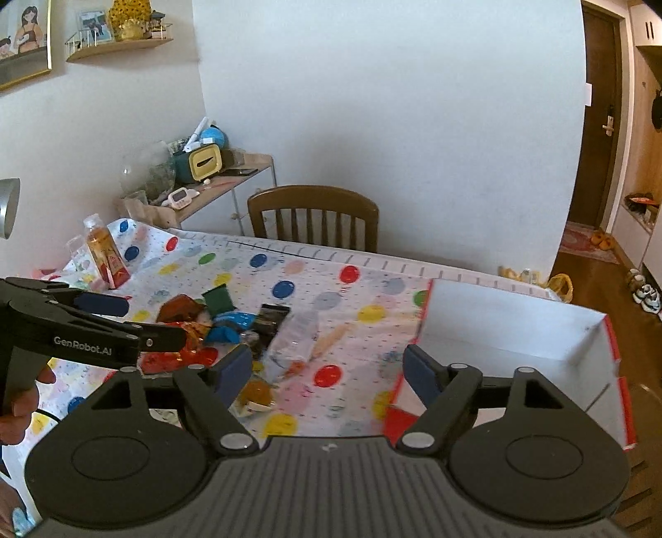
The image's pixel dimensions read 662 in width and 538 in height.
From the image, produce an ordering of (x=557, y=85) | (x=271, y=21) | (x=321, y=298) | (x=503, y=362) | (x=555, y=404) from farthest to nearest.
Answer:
1. (x=271, y=21)
2. (x=557, y=85)
3. (x=321, y=298)
4. (x=503, y=362)
5. (x=555, y=404)

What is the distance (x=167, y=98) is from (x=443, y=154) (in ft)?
3.785

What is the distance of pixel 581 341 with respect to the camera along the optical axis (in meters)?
0.334

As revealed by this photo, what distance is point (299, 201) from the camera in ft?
3.206

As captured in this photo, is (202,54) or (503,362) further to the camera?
(202,54)

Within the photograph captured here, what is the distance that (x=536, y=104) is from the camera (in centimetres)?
78.0

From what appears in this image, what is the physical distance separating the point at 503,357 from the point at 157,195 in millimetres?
1165

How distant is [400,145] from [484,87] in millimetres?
404

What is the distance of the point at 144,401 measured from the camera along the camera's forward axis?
0.065 metres

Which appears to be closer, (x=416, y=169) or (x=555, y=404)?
(x=555, y=404)

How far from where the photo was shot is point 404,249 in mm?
1339

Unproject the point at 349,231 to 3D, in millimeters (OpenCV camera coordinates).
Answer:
(69, -142, 983)

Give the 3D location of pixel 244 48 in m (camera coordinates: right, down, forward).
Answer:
(-0.355, -0.972, 1.024)

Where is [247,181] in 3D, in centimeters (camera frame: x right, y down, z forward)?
(-31.9, -37.6, 116.0)

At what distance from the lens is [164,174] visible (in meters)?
1.030

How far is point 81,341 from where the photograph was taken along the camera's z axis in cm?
11.8

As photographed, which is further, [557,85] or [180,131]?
[180,131]

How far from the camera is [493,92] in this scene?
82.8 centimetres

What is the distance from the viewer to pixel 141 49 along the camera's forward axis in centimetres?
80.7

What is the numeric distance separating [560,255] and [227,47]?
2.525 meters

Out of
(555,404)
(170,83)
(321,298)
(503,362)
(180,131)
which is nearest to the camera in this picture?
(555,404)

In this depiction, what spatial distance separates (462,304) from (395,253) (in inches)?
38.51

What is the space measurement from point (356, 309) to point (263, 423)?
0.816 ft
